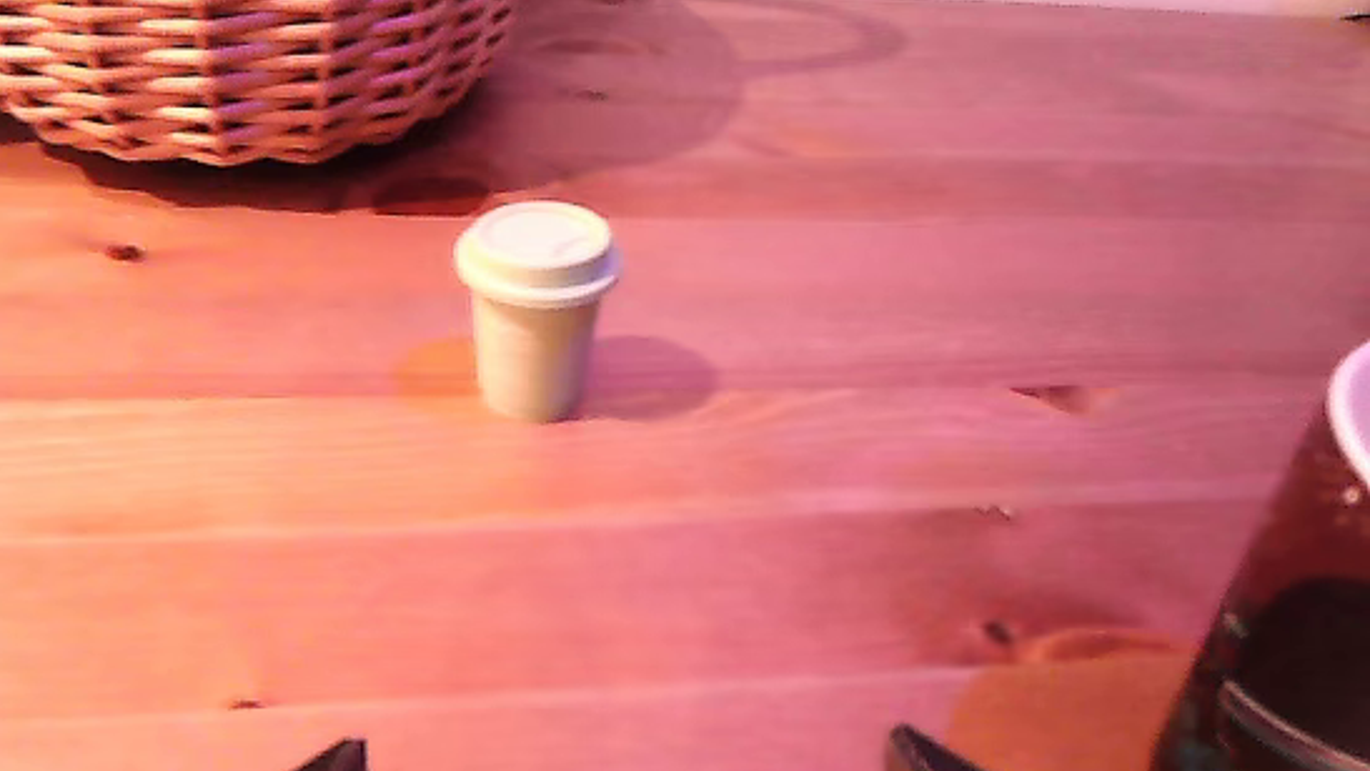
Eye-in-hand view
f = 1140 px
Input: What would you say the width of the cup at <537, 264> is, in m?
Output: 0.029 metres
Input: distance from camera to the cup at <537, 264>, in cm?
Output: 24.0 centimetres, roughly.
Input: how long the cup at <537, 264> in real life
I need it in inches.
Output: Roughly 1.9 inches at its longest.
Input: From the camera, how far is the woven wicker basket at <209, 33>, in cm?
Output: It's about 29.5 centimetres away.
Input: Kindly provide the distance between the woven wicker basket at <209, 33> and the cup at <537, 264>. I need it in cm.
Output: Roughly 12.4 centimetres.
